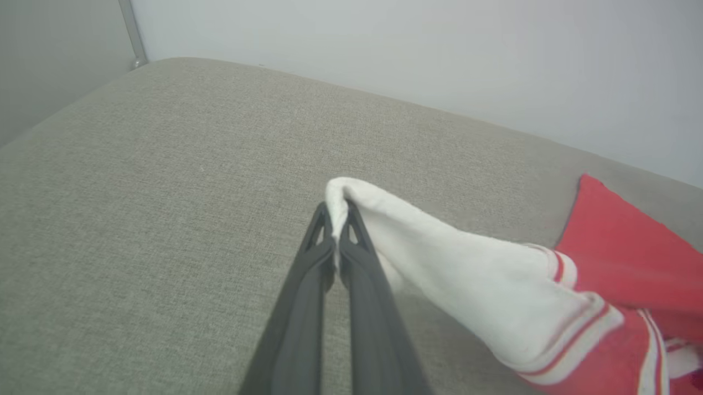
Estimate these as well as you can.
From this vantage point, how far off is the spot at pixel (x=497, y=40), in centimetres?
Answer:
Measured from the camera, the spot at pixel (x=497, y=40) is 49.5 centimetres away.
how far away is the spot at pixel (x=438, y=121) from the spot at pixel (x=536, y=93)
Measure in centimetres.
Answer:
The vector from the spot at pixel (x=536, y=93) to the spot at pixel (x=438, y=121) has a length of 31.5 centimetres.
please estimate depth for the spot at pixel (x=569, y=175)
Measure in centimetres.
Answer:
The spot at pixel (x=569, y=175) appears at a camera distance of 35.5 centimetres.
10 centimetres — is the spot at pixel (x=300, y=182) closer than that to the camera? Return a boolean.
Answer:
false
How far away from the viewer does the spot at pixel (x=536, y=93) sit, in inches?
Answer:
The spot at pixel (x=536, y=93) has a depth from the camera of 21.7 inches.
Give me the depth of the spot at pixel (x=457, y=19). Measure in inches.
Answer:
From the lens, the spot at pixel (x=457, y=19) is about 18.9 inches away.
